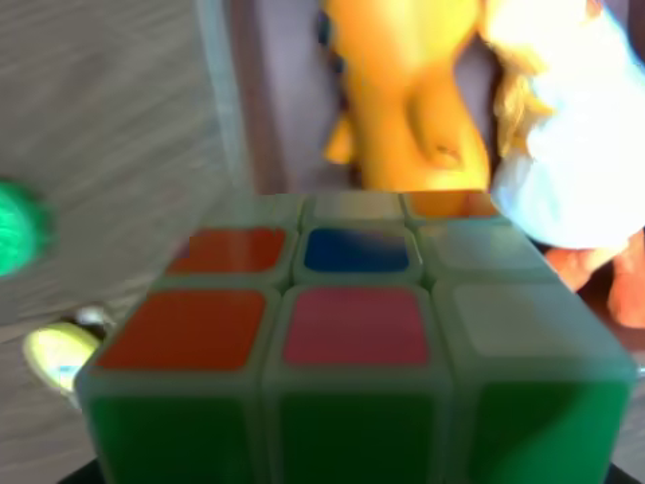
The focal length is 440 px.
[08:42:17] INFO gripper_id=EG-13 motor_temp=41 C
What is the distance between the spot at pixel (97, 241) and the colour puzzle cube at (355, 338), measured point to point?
About 25.1 cm
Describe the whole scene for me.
A puzzle cube with coloured squares fills the lower middle of the view, close to the camera. Behind it, an orange toy-like figure and a pale blue and orange one lie in what looks like a shallow container. A green round object and a small yellowish one sit on the grey surface to the left, and much of the background is blurry.
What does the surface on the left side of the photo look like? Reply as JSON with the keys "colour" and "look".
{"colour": "grey", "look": "streaky, like wood grain"}
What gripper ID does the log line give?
The gripper ID in the log line is EG-13.
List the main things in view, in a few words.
Puzzle cube, orange figure, pale blue and orange figure, green round object, small yellowish object
